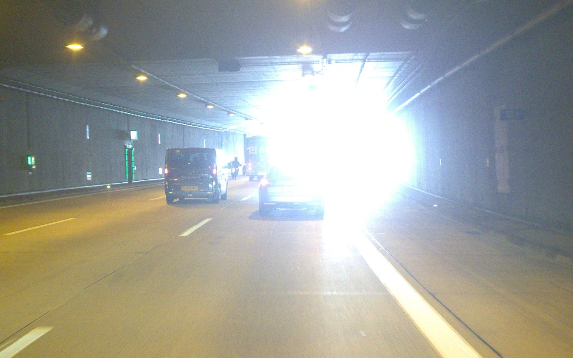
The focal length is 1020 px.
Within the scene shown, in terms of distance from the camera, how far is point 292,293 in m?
11.8

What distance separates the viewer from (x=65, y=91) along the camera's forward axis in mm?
45265

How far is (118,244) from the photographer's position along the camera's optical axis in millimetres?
18083

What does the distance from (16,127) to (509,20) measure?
21.2 metres

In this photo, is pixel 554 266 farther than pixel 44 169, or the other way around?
pixel 44 169

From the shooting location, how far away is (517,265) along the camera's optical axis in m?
15.0

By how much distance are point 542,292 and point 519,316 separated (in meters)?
2.03

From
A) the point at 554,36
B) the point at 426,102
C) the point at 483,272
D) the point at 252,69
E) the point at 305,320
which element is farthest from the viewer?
the point at 426,102

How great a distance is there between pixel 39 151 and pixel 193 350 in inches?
1368

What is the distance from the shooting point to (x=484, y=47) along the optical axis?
28.1 m

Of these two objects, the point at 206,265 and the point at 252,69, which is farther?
the point at 252,69

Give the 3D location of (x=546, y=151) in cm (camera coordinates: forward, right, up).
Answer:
(2089, 536, 50)

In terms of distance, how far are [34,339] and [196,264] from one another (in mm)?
6289

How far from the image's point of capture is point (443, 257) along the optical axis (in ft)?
53.1

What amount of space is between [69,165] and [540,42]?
29202 mm

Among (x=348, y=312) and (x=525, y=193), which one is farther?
(x=525, y=193)

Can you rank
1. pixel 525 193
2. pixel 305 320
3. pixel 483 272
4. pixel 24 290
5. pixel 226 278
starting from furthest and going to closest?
pixel 525 193 > pixel 483 272 > pixel 226 278 > pixel 24 290 > pixel 305 320

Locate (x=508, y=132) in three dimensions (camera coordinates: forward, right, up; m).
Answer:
(24.96, 5.46, 1.05)

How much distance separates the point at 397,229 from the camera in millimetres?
22580

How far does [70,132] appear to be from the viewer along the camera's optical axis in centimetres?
4682

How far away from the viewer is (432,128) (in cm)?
4252

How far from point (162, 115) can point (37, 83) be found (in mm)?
29079

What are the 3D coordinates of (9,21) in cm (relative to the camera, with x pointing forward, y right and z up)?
(2991, -805, 447)
